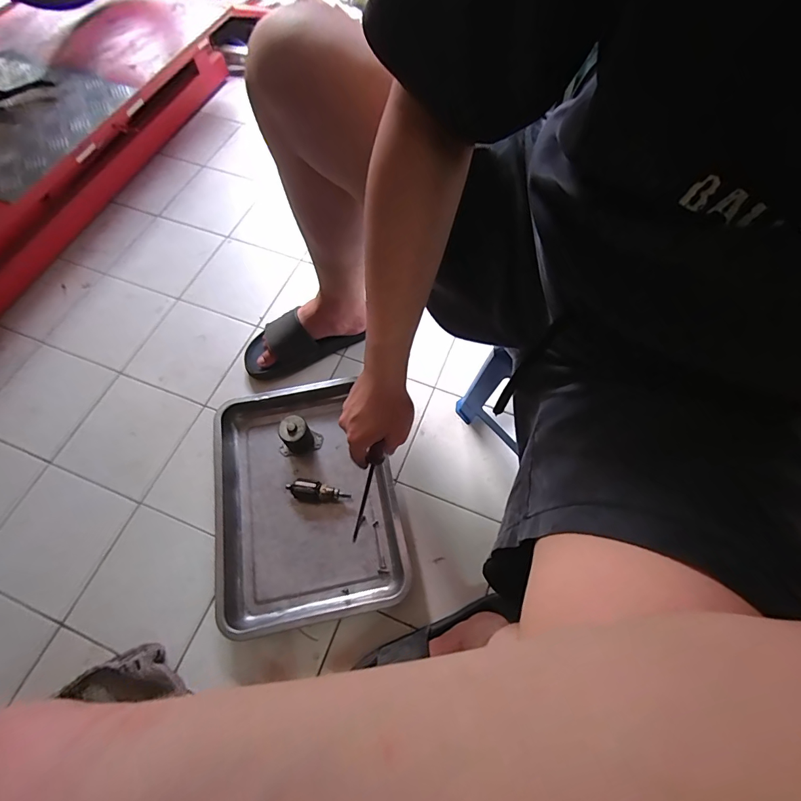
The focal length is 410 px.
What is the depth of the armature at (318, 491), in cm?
70.8
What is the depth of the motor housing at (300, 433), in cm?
72.3
